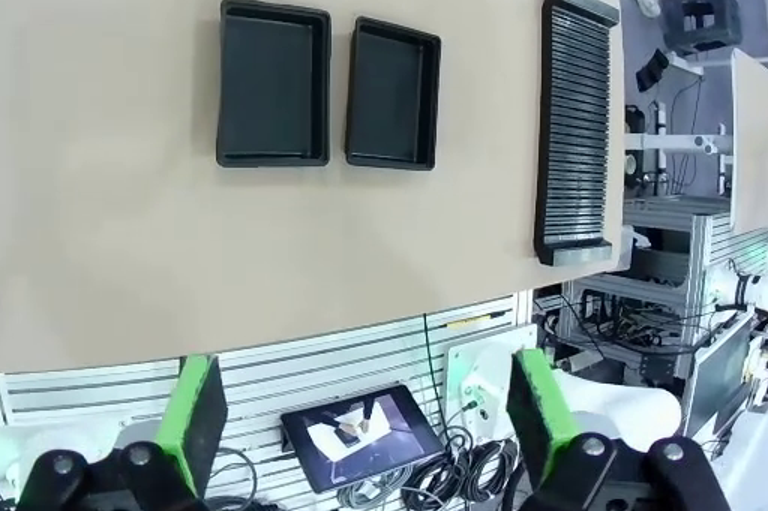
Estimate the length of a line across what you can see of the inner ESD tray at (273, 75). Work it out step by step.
Real size ≈ 12.9 cm
Opposite edges: (220, 82), (327, 84)
Size in the image = √((327 − 220)² + (84 − 82)²) = 107 px
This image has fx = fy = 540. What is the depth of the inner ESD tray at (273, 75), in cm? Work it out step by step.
Distance from the camera = focal length × real size / size in the image = 540 × 12.9 / 107 = 65.1 cm
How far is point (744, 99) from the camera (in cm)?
147.0
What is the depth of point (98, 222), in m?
0.540
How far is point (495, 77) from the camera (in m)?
0.820
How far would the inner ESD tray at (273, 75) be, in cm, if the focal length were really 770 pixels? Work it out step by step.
Distance from the camera = focal length × real size / size in the image = 770 × 12.9 / 107 = 92.8 cm
